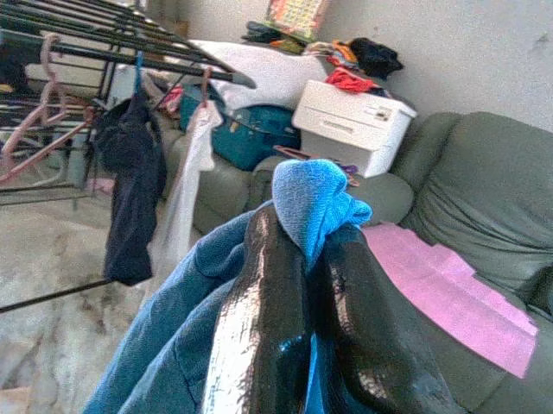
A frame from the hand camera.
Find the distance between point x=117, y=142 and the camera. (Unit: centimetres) Close to 64 cm.
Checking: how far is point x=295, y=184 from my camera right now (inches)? 3 in or so.
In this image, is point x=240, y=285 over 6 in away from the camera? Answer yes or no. no
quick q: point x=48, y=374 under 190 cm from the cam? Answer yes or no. yes
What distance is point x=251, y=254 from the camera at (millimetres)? Roughly 71 mm.
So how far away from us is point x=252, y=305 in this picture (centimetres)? Roughly 6 cm.
